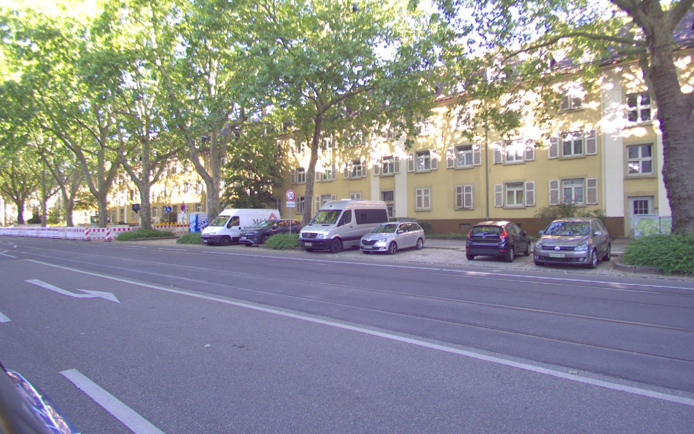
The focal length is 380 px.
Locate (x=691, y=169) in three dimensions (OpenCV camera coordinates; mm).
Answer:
(10392, -1393, 11572)

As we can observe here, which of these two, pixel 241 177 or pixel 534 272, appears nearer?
pixel 534 272

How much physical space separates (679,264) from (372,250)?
412 inches

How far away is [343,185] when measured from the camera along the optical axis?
3524cm

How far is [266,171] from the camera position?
37.3m

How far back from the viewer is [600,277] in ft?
31.8

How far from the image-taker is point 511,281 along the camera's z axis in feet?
29.2

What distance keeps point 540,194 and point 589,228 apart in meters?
12.5

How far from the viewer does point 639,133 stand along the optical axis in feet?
71.1

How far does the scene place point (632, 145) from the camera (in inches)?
865

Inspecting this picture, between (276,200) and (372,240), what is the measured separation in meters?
25.2

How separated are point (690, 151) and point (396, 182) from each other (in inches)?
826

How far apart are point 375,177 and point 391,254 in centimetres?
1613

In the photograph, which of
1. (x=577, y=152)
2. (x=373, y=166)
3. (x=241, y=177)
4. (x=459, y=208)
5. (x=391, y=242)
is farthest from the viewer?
(x=241, y=177)

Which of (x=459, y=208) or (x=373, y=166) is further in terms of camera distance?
(x=373, y=166)

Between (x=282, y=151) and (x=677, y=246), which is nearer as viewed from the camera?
(x=677, y=246)

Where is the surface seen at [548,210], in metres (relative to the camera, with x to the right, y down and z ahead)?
(12.02, -0.40, 22.88)

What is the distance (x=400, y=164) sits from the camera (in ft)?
103

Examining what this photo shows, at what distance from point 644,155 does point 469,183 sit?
1045cm

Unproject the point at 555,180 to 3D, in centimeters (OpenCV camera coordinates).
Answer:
(1329, -227, 2441)

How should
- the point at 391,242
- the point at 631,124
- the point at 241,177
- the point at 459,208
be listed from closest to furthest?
1. the point at 391,242
2. the point at 631,124
3. the point at 459,208
4. the point at 241,177

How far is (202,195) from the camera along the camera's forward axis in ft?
161

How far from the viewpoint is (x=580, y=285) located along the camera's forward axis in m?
8.28
